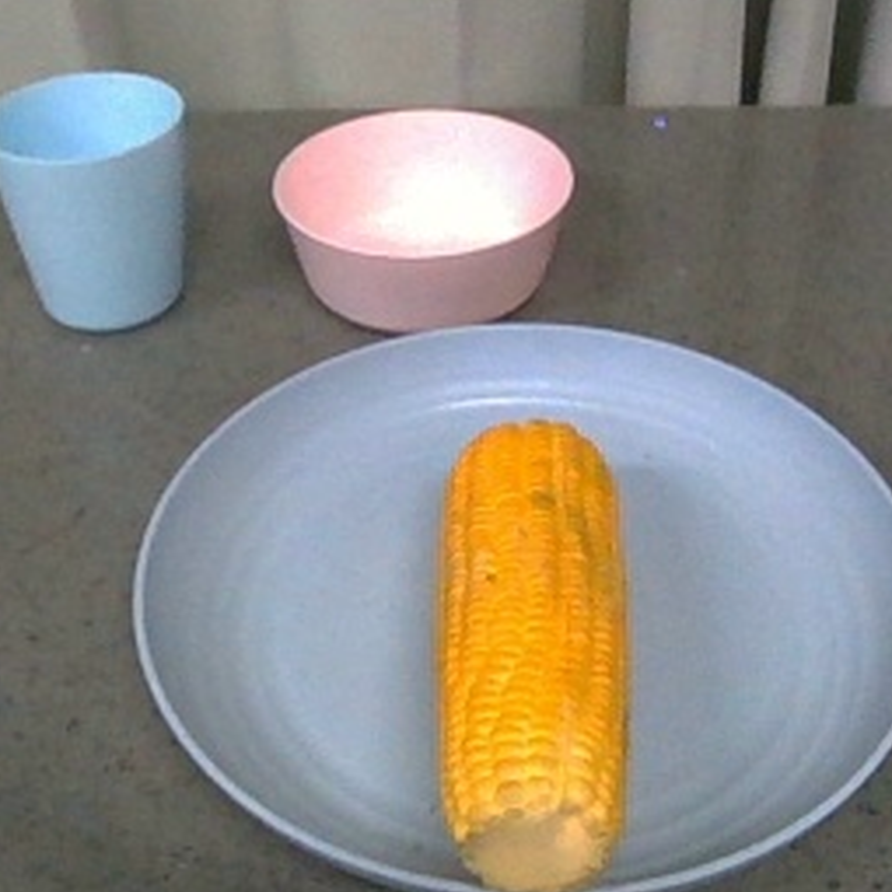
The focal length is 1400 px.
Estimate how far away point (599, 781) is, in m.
0.30
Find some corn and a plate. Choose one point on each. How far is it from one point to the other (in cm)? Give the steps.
Corn: pixel (533, 599), depth ≈ 34.3 cm
Plate: pixel (285, 582), depth ≈ 42.5 cm
Offset across the image ≈ 7.1 cm
Depth offset = 42.5 - 34.3 = 8.2 cm
Total distance = √(offset across the image² + depth offset²) = √(7.1² + 8.2²) = 10.8 cm
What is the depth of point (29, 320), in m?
0.56
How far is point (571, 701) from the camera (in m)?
0.32
